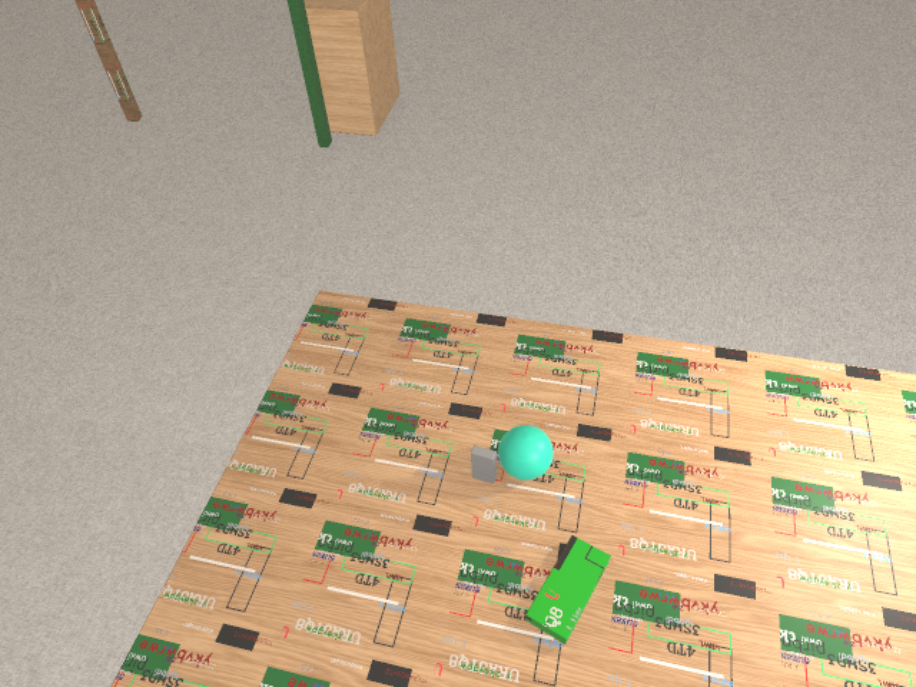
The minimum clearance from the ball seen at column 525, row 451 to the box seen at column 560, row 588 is 8.3 cm.
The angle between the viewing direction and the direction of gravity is 42 deg.
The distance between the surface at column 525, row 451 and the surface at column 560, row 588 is 16.5 cm.
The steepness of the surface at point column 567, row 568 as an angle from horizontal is 0 deg.
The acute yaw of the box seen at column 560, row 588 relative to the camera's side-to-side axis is 57 deg.
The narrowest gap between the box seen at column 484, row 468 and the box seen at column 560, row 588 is 12.3 cm.
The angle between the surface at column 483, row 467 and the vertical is 0 deg.
